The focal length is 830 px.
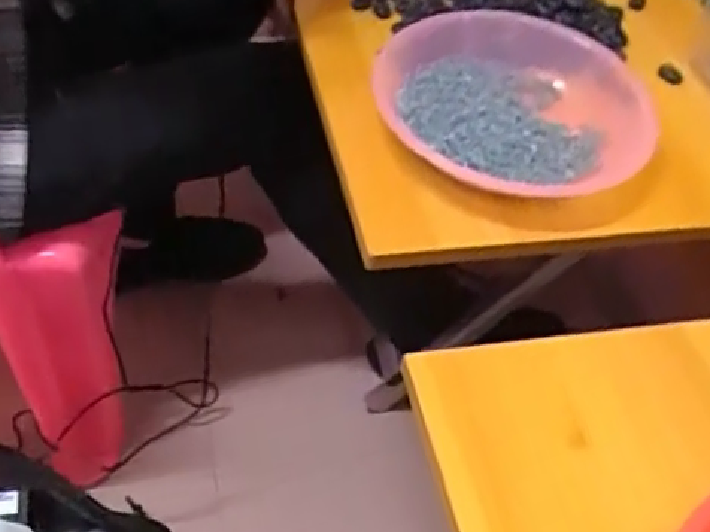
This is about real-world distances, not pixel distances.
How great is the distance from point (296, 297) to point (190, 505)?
13.09 inches

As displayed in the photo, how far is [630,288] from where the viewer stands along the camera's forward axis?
0.88 meters

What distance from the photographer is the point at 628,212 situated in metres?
0.57

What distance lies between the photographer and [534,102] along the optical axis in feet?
2.08

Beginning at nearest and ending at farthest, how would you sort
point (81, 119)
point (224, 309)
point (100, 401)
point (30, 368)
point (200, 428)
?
1. point (81, 119)
2. point (30, 368)
3. point (100, 401)
4. point (200, 428)
5. point (224, 309)

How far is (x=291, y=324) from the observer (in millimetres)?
1170

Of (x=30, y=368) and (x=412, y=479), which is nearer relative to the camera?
(x=30, y=368)

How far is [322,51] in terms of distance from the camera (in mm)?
643

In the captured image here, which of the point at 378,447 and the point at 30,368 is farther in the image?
the point at 378,447

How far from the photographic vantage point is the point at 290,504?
97.7 centimetres

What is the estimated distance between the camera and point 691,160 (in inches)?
24.23

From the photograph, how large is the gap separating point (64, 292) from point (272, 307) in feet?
1.47

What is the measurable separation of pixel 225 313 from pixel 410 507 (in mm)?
364

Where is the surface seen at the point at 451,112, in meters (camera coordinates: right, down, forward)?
(0.069, -0.111, 0.607)

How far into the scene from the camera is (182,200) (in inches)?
43.18

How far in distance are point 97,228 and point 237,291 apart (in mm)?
432

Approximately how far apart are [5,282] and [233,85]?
265 millimetres

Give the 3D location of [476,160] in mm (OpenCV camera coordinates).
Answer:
(81, -71, 568)

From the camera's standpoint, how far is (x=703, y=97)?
0.67 metres

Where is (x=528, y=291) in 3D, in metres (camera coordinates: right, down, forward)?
(0.180, 0.026, 0.883)

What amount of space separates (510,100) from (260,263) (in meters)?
0.65

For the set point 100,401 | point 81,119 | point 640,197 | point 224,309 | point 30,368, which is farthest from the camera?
point 224,309

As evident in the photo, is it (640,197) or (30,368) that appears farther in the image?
(30,368)
